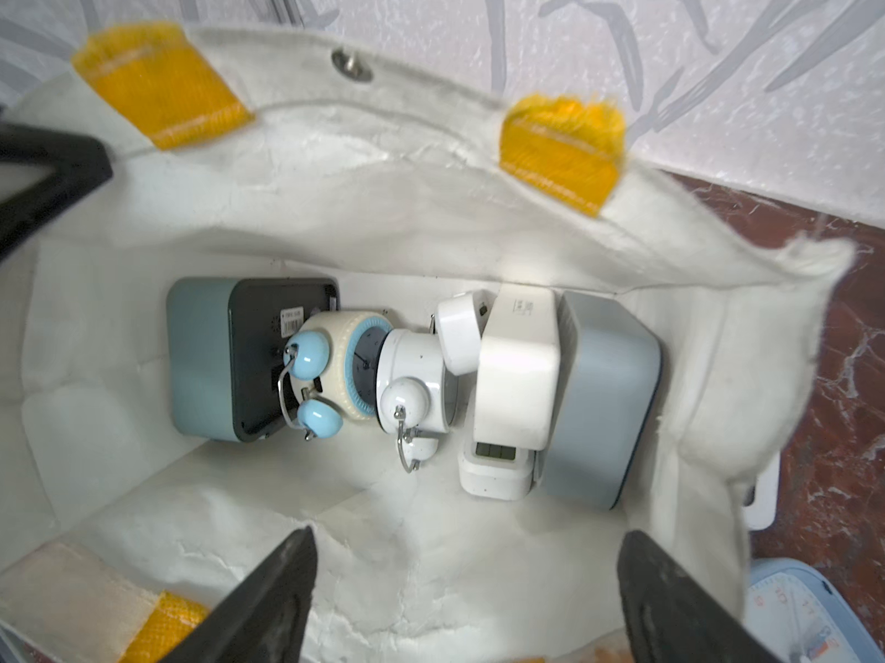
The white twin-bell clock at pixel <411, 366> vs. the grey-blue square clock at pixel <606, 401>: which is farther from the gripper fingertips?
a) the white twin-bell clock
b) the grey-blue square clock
a) the white twin-bell clock
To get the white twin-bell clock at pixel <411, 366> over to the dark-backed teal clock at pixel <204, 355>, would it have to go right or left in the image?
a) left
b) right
a) left
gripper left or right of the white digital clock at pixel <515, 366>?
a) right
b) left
b) left
